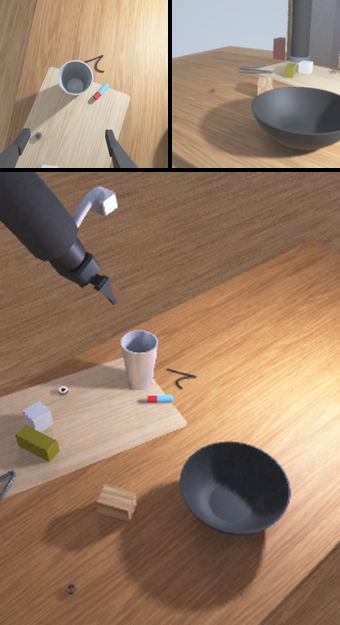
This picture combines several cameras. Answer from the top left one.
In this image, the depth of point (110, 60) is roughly 0.413m.
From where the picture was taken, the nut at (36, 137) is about 0.356m away.
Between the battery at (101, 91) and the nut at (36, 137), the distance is 0.198m.
